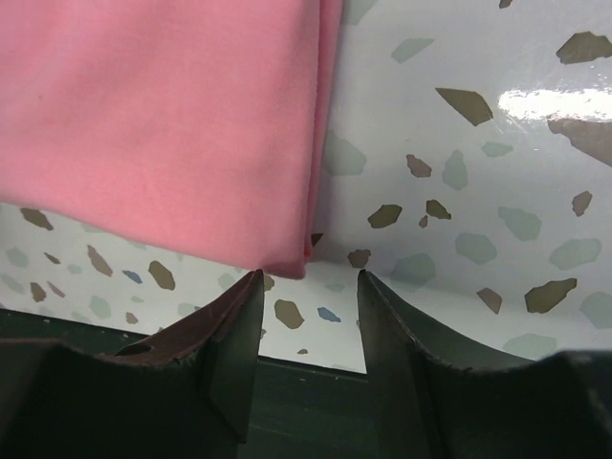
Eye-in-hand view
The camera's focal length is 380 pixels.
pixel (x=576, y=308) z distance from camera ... 14 cm
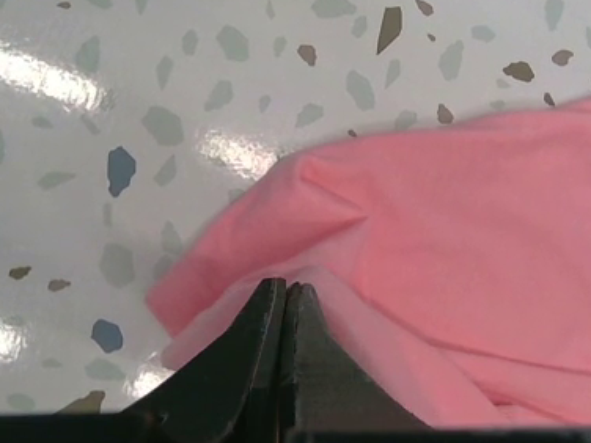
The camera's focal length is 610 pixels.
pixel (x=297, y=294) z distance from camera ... 13 cm
